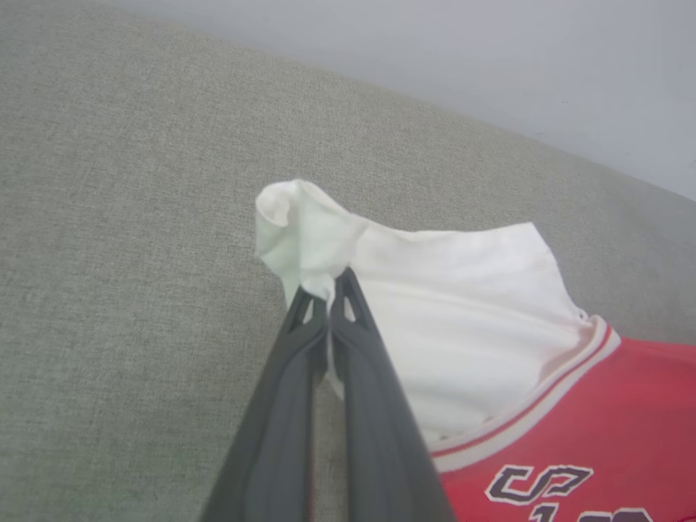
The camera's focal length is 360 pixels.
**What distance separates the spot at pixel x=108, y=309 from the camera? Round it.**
0.18 m

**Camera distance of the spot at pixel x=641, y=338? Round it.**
0.31 m

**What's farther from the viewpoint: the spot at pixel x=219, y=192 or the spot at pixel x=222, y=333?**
the spot at pixel x=219, y=192

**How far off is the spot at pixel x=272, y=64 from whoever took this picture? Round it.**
0.32 m

